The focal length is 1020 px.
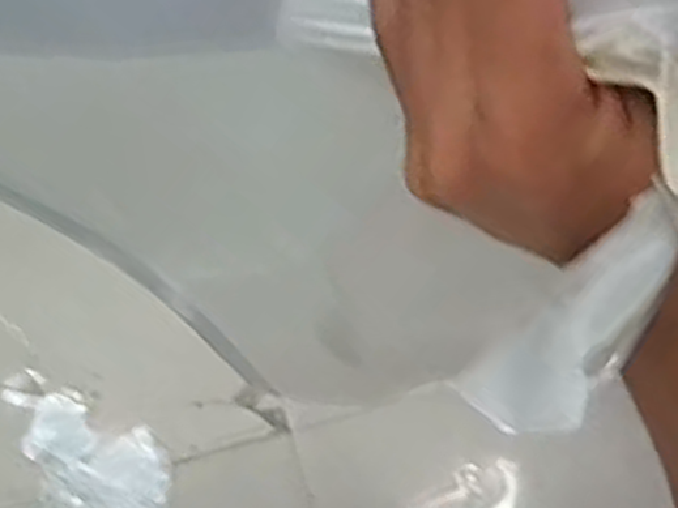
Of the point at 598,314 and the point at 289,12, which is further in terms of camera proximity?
the point at 289,12

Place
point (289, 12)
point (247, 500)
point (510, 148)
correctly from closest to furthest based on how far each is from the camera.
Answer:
point (510, 148)
point (289, 12)
point (247, 500)

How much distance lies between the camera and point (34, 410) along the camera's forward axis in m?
1.290

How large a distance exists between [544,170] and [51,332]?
3.855 feet

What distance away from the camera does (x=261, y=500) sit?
1.247 m

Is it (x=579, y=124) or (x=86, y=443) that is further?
(x=86, y=443)

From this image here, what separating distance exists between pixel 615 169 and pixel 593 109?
1.5cm

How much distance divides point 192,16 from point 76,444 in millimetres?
1018

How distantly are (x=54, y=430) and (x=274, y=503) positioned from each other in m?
0.296

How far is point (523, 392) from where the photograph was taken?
0.273 meters

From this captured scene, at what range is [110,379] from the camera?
130.0 centimetres

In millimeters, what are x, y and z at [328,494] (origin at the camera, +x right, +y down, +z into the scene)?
(-14, 297, 1268)

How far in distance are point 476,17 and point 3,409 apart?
117.2cm

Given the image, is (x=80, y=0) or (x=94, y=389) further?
(x=94, y=389)

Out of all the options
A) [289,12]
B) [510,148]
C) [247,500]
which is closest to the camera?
[510,148]

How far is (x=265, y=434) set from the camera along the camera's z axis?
4.246 feet

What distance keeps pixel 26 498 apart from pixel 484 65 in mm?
1138

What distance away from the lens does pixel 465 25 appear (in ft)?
0.807

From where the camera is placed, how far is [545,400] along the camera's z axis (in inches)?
10.39

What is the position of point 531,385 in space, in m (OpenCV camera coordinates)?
(0.050, 0.034, 0.269)

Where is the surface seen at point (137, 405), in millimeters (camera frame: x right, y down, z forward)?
(-257, 194, 1290)

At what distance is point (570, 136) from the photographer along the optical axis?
23.7 centimetres

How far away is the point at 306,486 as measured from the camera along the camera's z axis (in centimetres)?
126.9
